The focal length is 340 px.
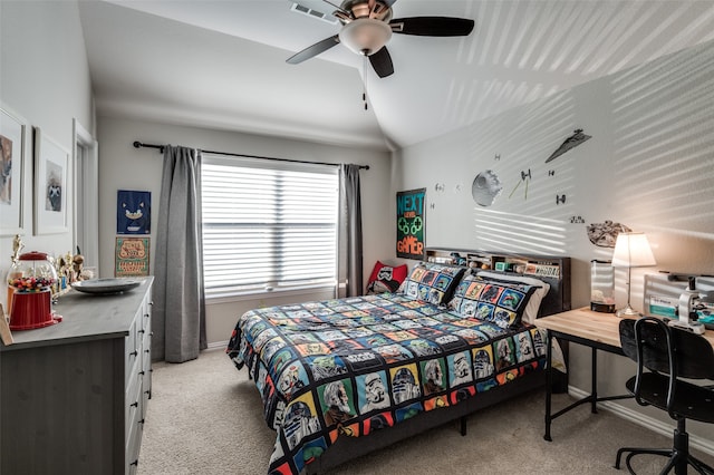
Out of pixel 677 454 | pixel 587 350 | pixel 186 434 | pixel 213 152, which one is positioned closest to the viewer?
pixel 677 454

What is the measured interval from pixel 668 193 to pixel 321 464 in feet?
9.25

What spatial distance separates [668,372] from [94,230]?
435 centimetres

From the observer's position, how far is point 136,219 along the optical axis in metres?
3.51

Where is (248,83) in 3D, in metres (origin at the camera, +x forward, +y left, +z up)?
(3.54, 1.13, 1.61)

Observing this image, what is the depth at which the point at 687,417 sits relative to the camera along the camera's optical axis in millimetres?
1597

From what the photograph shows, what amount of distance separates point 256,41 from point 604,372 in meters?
4.14

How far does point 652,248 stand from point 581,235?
47cm

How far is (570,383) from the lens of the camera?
9.51 feet

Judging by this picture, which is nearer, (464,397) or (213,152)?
(464,397)

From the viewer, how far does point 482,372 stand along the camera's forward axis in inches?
92.1

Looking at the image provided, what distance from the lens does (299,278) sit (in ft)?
14.6

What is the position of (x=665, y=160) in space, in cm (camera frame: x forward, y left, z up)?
(232, -211, 53)

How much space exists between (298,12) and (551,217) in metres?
2.74

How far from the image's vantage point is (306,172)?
4426 mm

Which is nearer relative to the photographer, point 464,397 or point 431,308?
point 464,397

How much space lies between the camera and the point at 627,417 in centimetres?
249

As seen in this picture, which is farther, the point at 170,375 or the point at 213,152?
the point at 213,152

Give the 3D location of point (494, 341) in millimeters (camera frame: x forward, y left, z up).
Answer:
(2453, -997, -754)

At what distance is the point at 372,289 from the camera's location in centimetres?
462

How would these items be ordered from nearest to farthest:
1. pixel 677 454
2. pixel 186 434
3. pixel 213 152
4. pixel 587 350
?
1. pixel 677 454
2. pixel 186 434
3. pixel 587 350
4. pixel 213 152

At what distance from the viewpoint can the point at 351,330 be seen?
8.55ft

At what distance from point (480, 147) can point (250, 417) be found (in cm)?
332
